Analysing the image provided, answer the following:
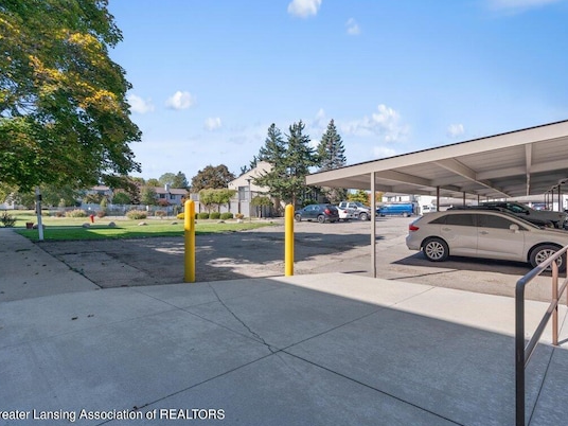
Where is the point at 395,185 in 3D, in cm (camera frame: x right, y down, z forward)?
(366, -88, 1112)

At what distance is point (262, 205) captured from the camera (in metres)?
38.0

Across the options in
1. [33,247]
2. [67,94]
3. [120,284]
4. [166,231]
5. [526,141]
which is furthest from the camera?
[166,231]

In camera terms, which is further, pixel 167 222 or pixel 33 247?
pixel 167 222

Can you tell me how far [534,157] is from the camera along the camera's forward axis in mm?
8324

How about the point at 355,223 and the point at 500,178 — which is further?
the point at 355,223

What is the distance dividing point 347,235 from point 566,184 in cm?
1123

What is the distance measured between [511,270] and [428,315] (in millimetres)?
5031

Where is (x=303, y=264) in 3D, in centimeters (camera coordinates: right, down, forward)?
(55, 141, 947)

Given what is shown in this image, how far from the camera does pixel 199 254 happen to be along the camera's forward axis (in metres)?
11.1

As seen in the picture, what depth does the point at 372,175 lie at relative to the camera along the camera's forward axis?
7538 mm

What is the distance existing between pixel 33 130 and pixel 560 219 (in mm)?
19403

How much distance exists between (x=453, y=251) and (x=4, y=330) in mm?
9593

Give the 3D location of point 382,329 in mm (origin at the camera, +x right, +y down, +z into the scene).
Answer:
(1230, 1452, 4296)

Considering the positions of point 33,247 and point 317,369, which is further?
point 33,247

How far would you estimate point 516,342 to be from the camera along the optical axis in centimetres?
209

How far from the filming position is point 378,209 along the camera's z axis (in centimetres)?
4296

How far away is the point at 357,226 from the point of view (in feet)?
82.1

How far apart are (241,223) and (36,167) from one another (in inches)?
788

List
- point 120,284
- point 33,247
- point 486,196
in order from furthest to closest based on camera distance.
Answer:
point 486,196 > point 33,247 > point 120,284

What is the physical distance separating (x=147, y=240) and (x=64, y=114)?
24.0ft

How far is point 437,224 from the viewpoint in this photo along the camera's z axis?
9752 mm

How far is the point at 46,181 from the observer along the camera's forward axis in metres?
10.6
